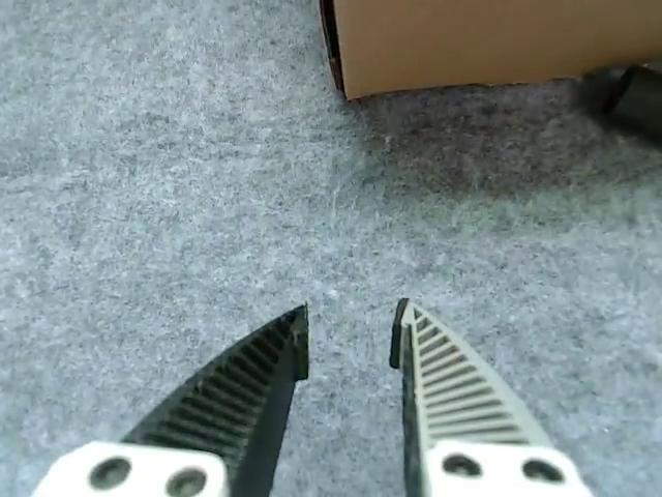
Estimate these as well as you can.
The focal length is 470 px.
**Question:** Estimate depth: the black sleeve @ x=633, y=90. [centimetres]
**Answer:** Depth: 13.7 cm.

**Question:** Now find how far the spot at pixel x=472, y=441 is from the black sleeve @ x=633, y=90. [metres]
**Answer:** Roughly 0.116 m in a straight line.

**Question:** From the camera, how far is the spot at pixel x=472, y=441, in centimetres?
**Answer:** Looks like 8.0 cm.

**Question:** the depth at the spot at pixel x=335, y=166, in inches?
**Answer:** I'd say 6.1 in.

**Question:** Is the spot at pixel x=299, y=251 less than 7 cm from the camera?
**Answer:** No

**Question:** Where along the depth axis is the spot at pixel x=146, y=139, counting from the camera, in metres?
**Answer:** Looks like 0.160 m.

